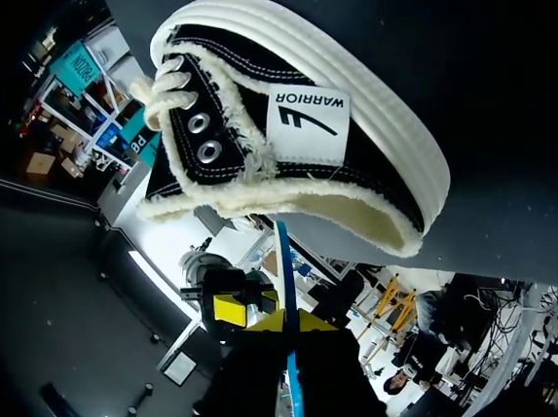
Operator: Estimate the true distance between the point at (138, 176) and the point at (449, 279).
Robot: The distance is about 4.25 metres.
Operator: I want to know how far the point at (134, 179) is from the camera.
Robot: I'd say 2.64 metres.
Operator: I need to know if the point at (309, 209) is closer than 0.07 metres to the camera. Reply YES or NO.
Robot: NO.
